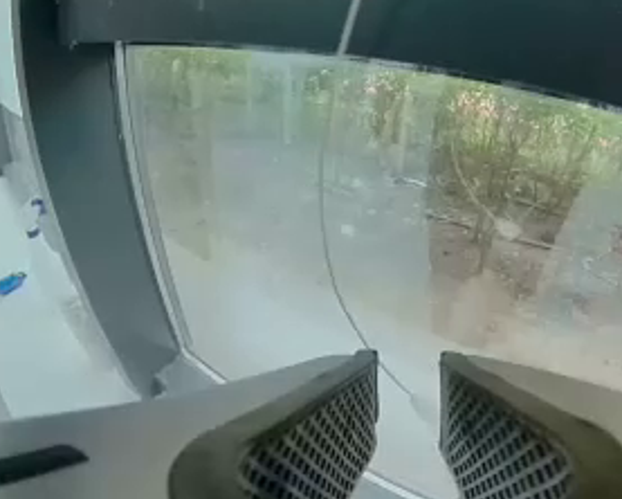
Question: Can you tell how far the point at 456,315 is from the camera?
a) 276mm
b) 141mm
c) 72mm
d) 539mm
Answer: a

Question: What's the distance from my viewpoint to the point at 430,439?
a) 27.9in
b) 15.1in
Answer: b

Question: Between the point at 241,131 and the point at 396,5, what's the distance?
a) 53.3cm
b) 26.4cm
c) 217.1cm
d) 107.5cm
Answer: b

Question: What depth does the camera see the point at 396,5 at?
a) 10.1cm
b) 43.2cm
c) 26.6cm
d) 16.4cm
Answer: a

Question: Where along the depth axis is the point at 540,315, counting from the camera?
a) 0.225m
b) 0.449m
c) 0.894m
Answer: a

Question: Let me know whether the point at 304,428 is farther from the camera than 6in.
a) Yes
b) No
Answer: b

